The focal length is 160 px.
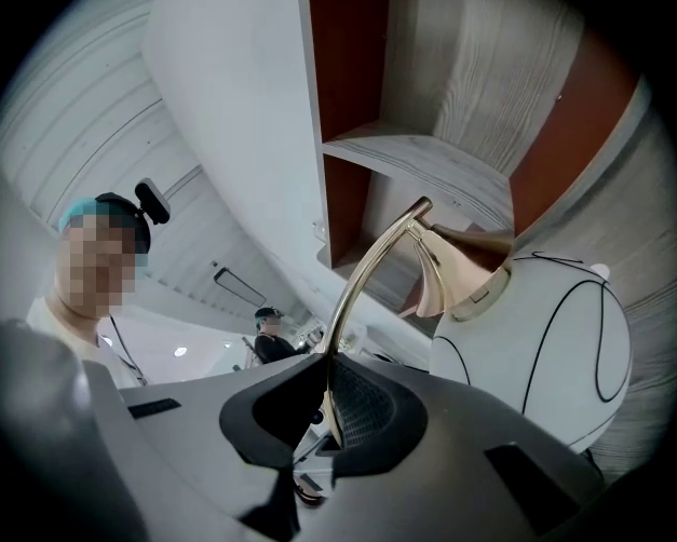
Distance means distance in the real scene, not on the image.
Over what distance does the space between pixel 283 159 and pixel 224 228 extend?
1.504 metres

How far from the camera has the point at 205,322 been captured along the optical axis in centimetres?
167.1

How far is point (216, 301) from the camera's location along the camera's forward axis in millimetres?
1891

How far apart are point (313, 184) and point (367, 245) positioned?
0.269 m

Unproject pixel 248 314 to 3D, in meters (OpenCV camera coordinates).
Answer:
(-1.551, 0.760, 2.568)

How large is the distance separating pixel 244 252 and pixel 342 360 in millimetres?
2193

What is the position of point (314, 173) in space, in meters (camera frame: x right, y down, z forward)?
(-0.071, -0.295, 0.445)

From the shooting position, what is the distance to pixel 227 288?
1.947m

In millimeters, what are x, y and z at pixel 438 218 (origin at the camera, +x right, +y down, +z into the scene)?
(208, -108, 299)

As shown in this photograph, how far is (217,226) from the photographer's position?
146.8 centimetres

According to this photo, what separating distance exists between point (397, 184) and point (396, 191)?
0.018 m

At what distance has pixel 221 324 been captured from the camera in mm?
1962

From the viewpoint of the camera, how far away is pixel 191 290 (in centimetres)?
151.3

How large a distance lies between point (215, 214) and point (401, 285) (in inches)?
72.36

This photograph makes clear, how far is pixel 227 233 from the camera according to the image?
160.1 cm

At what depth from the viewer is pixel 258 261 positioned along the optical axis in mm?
2158

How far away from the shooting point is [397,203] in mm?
336
